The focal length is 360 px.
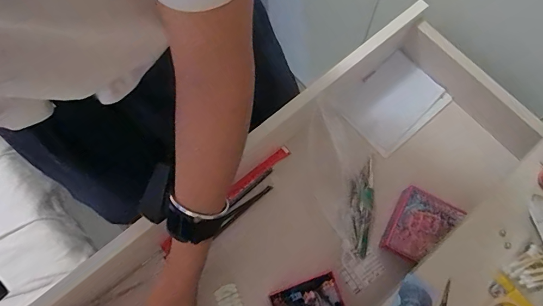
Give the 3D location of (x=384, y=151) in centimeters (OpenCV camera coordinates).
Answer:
(17.6, -0.2, 54.9)

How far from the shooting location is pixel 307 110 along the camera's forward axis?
1.803ft

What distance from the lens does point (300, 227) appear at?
0.524m

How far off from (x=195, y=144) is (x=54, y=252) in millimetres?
560

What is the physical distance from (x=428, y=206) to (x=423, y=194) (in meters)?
0.019

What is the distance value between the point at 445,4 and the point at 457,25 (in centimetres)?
3.6

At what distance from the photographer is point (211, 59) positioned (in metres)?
0.276

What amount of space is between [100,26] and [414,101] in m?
0.490

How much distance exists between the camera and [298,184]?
53.8 cm

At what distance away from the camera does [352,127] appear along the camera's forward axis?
55.7 centimetres

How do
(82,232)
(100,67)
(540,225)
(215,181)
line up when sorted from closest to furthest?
(100,67) < (215,181) < (540,225) < (82,232)

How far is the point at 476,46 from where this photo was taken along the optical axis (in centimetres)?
51.3

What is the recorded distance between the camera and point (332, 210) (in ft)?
1.703

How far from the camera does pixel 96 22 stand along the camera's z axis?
239mm

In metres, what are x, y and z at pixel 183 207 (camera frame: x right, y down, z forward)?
(-0.082, 0.052, 0.345)

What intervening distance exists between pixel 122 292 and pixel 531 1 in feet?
2.090

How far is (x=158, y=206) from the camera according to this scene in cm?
38.7

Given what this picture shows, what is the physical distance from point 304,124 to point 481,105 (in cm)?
27.3

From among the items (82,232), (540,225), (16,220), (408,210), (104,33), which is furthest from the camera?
(82,232)

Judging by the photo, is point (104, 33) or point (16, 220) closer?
point (104, 33)

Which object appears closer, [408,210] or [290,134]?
[408,210]

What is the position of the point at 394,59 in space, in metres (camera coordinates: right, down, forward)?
(0.207, -0.157, 0.596)
